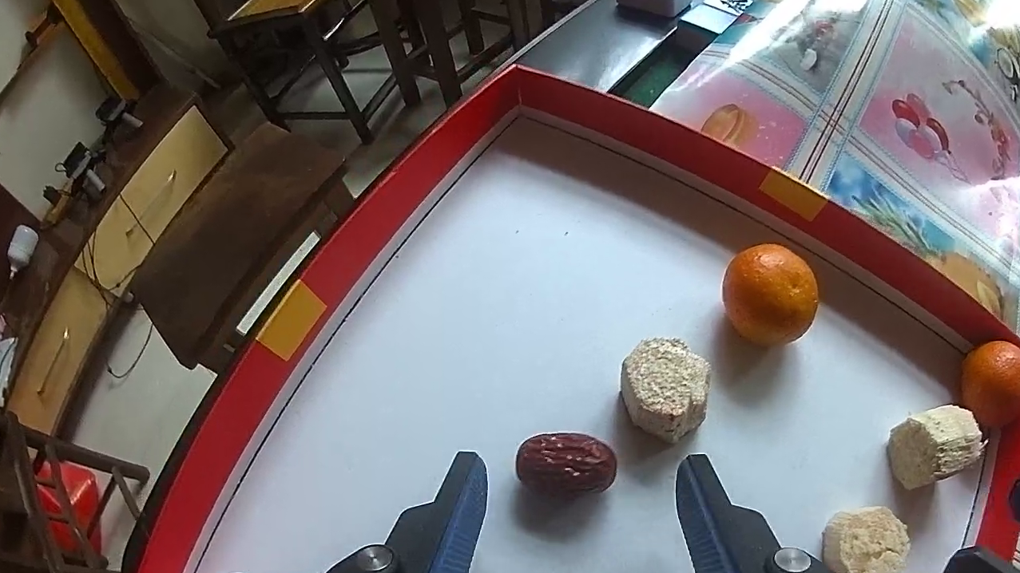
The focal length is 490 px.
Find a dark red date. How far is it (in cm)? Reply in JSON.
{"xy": [556, 464], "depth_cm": 13.2}
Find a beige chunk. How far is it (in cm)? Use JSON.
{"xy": [929, 447], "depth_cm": 13.1}
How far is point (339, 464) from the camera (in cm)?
15.0
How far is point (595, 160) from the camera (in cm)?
19.4
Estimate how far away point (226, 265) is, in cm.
54.5
